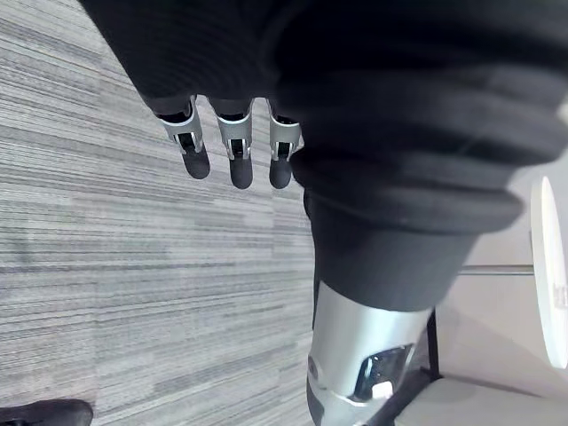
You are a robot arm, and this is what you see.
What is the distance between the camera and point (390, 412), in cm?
around 103 cm
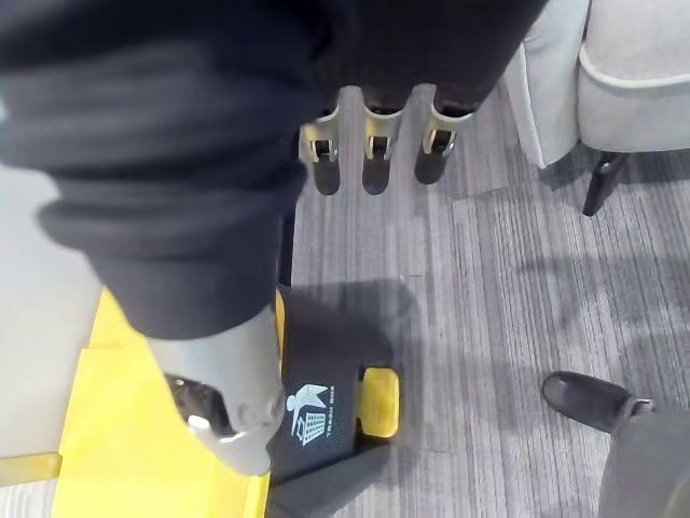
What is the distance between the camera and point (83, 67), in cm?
around 4 cm
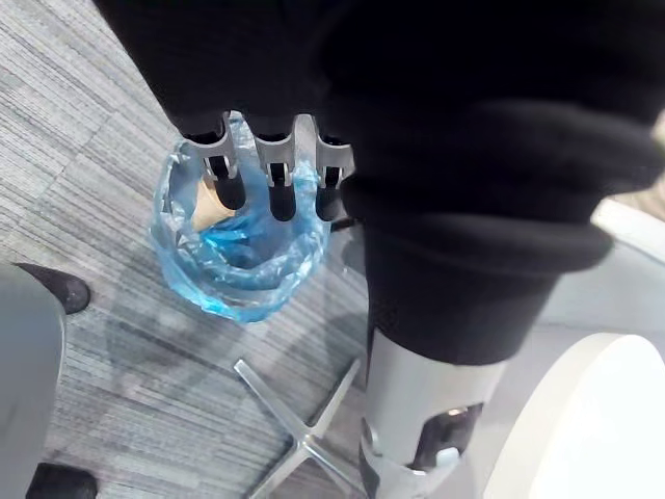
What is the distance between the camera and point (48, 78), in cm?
around 46 cm
